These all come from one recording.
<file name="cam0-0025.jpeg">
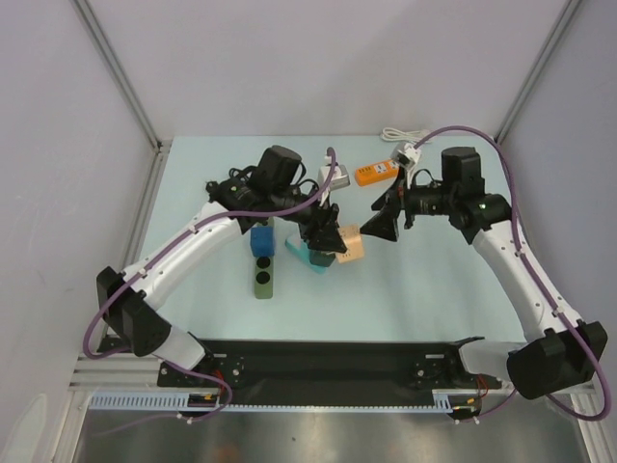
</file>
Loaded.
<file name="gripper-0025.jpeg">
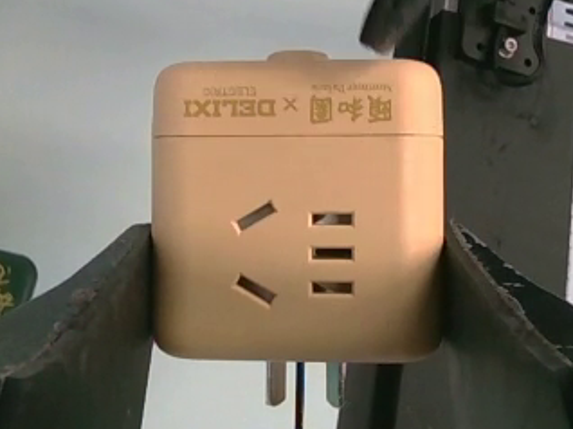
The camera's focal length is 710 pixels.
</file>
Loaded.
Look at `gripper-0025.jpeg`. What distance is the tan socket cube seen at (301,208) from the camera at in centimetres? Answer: Somewhere near 13.2 centimeters.
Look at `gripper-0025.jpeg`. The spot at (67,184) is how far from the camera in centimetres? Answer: 39.2 centimeters, roughly.
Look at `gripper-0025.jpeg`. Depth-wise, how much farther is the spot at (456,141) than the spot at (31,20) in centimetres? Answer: by 7.9 centimeters
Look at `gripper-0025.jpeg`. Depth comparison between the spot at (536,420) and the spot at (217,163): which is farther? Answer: The spot at (217,163) is further away.
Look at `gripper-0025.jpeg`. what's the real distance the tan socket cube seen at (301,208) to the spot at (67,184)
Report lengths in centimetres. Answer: I get 28.8 centimeters.
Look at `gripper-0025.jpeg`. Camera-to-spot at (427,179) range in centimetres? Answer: 13.3 centimeters, roughly.
